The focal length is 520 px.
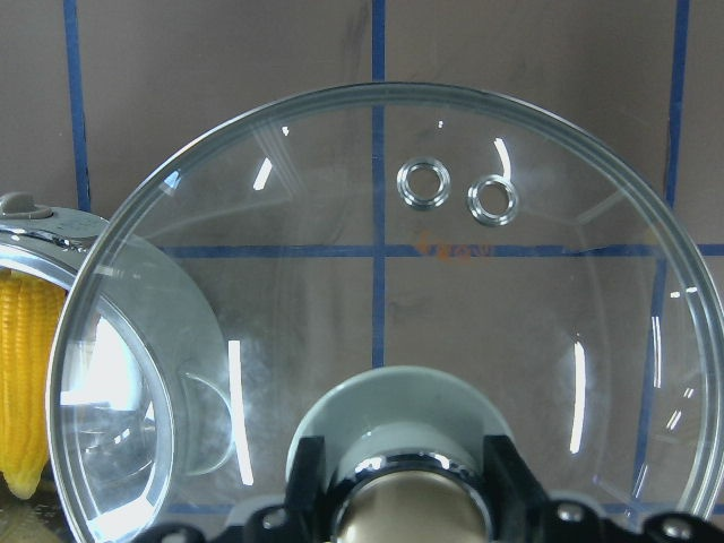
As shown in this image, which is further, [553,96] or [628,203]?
[553,96]

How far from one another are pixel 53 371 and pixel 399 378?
12.0 centimetres

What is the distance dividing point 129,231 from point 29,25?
0.343 m

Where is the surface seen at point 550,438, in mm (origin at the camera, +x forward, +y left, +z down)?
(403, -140, 132)

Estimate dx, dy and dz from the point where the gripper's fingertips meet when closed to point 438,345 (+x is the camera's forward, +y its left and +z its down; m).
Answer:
(0.280, -0.048, 0.005)

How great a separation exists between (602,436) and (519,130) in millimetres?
308

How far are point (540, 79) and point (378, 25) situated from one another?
133 mm

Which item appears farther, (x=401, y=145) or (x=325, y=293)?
(x=325, y=293)

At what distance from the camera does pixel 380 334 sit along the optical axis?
438mm

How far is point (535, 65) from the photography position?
40.7 centimetres

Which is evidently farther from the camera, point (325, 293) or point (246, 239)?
point (325, 293)

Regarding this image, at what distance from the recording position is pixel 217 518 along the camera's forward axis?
31.1cm

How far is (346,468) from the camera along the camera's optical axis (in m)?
0.136

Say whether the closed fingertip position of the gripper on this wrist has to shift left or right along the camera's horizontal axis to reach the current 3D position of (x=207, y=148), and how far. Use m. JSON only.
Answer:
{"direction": "left", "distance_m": 0.064}

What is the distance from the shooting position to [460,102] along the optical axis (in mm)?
171

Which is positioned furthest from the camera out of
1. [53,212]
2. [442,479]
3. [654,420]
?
[654,420]

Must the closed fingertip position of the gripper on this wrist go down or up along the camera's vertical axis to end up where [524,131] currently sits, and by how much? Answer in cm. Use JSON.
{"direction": "up", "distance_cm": 10.6}

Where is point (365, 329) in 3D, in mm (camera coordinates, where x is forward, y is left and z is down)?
(435, 2, 51)

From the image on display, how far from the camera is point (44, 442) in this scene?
377 millimetres

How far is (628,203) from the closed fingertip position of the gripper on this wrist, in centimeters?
11.6

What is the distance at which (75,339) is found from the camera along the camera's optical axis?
0.589 feet

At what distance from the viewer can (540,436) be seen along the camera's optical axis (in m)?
0.405

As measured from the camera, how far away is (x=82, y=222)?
356mm

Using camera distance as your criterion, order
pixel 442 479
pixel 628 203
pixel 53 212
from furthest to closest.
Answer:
pixel 53 212, pixel 628 203, pixel 442 479

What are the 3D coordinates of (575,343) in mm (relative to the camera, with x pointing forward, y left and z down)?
(417, -164, 60)

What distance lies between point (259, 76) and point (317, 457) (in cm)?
34.4

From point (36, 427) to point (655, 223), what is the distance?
1.329ft
